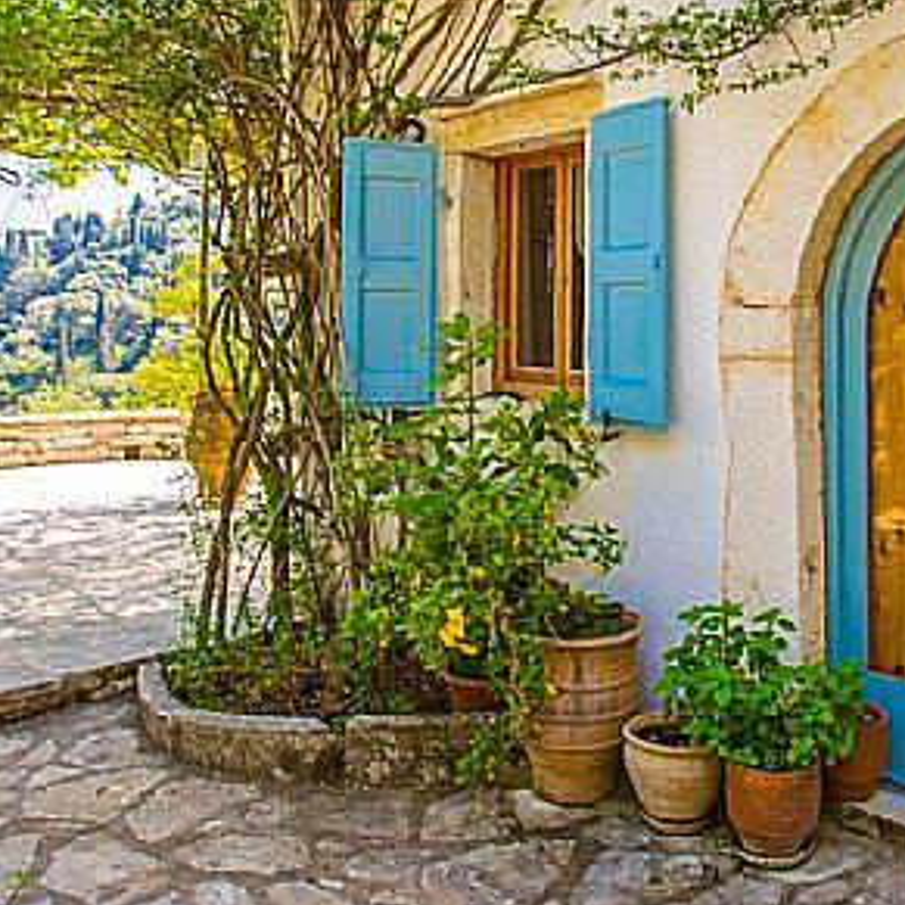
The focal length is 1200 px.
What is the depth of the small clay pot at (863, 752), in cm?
367.6
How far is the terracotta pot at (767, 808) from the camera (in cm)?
343.2
